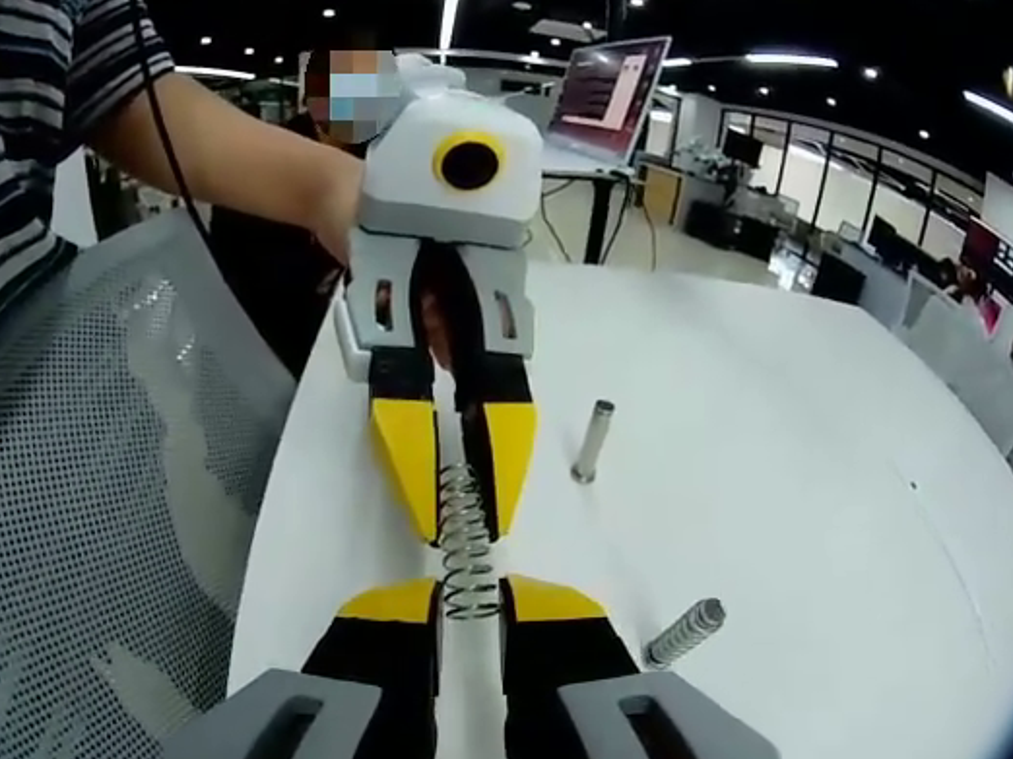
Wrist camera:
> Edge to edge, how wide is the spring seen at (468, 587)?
1.7 cm
